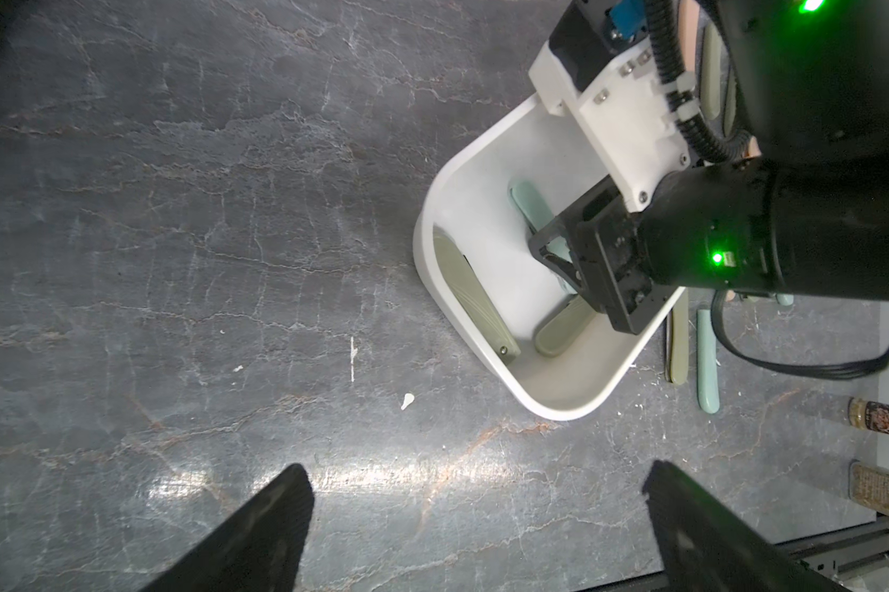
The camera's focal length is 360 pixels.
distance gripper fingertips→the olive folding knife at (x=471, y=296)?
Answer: About 141 mm from the olive folding knife at (x=471, y=296).
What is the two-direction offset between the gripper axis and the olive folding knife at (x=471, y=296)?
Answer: The in-plane displacement from the gripper axis to the olive folding knife at (x=471, y=296) amounts to 3 mm left and 27 mm down.
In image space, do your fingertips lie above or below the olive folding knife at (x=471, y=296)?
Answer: In the image, the fingertips are below the olive folding knife at (x=471, y=296).
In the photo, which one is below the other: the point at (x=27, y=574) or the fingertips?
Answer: The point at (x=27, y=574) appears below the fingertips in the photo.
